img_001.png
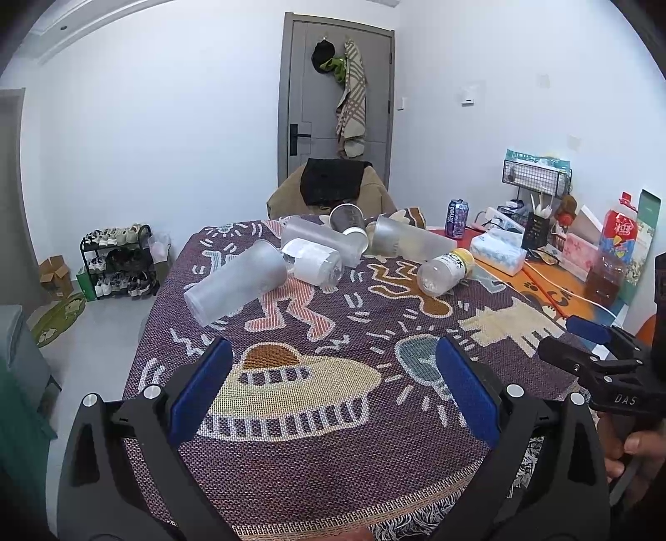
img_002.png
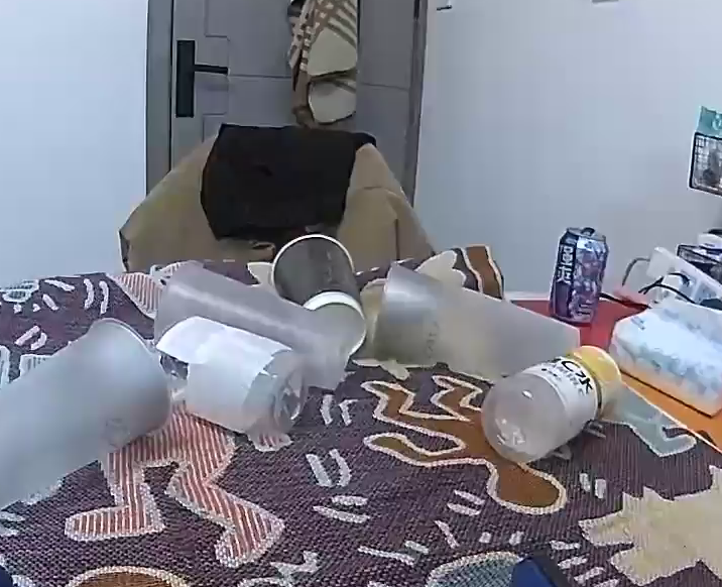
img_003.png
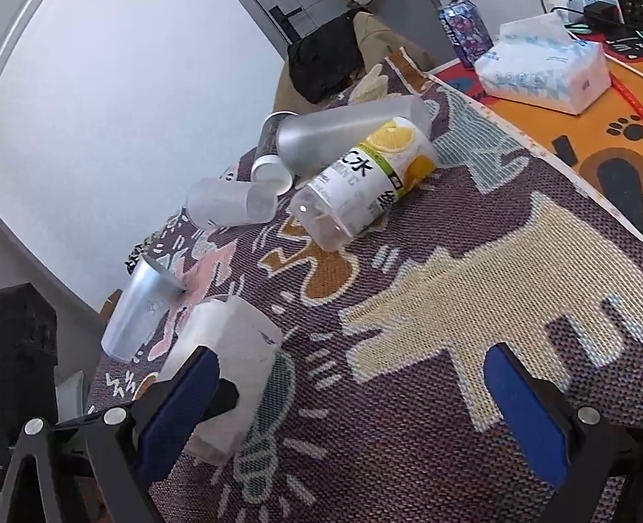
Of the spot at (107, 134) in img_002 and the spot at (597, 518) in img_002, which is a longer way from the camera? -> The spot at (107, 134) in img_002 is further.
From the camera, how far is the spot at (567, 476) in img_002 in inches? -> Close to 16.7 inches.
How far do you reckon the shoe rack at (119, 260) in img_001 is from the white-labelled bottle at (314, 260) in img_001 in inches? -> Roughly 74.7 inches.
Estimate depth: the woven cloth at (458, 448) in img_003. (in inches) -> It's roughly 5.5 inches from the lens.
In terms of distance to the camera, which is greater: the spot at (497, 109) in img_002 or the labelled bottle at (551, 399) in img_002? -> I'd go with the spot at (497, 109) in img_002.
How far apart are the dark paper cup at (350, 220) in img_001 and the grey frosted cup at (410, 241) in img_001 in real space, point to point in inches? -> That's roughly 5.8 inches.
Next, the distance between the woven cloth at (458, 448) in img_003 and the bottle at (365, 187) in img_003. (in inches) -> Somewhere around 8.0 inches.
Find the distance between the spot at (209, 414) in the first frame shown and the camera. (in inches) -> Close to 8.1 inches.
